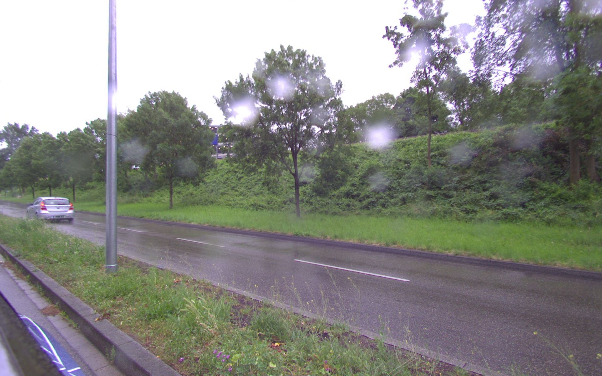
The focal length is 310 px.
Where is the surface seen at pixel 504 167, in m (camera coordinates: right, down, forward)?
(11.39, -1.03, 17.15)

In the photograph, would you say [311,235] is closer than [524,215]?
Yes

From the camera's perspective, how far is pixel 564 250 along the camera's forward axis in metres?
8.03

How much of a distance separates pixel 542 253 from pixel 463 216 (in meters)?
6.55

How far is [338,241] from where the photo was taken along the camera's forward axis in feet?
35.9

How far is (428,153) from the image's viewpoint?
21482 millimetres

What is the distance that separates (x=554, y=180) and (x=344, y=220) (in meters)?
10.1

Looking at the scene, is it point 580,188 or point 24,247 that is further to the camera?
point 580,188

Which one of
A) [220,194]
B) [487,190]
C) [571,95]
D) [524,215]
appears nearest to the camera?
[571,95]

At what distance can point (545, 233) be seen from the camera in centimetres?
1010

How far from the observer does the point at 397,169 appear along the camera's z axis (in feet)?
71.7

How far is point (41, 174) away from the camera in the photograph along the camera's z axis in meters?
54.1

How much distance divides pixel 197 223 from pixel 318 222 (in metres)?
7.06

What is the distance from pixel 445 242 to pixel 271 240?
255 inches

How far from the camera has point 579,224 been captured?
38.1ft

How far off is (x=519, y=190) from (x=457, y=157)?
220 inches

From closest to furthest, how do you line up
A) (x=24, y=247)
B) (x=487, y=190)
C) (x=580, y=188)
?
(x=24, y=247) < (x=580, y=188) < (x=487, y=190)

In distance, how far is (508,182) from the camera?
16.1 metres

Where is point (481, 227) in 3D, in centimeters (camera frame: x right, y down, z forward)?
(735, 159, 1244)

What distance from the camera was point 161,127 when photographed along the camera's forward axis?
24473mm

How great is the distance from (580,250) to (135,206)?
33.3m

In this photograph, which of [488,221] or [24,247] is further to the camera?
[488,221]

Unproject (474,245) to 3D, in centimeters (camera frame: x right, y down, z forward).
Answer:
(495, 160, 870)
